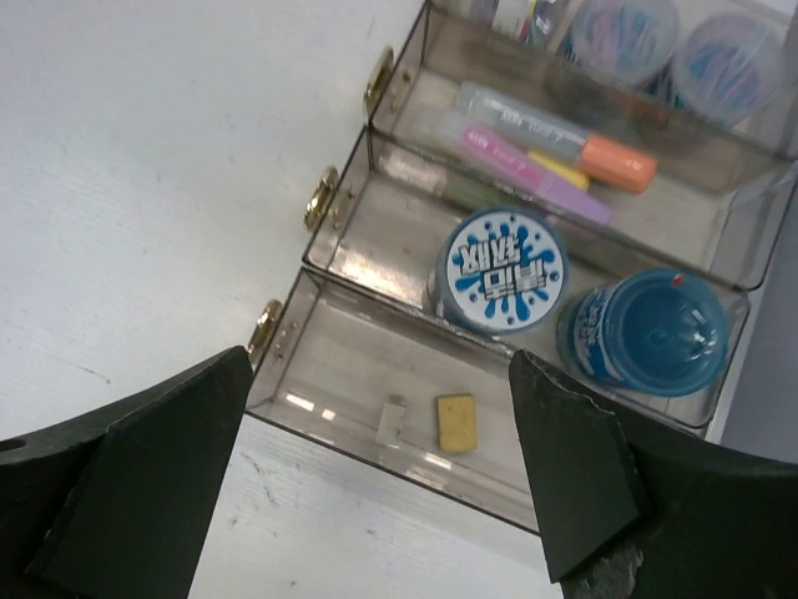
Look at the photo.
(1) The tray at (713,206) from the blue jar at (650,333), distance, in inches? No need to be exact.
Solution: They're about 5 inches apart.
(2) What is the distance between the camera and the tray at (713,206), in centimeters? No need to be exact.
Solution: Around 32 centimeters.
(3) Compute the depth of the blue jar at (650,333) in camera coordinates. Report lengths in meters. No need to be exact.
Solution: Roughly 0.24 meters.
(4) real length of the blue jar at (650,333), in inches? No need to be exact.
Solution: Probably 3 inches.
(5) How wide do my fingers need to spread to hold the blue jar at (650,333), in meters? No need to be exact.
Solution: 0.06 meters
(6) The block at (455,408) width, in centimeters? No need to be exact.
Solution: Around 2 centimeters, I'd say.
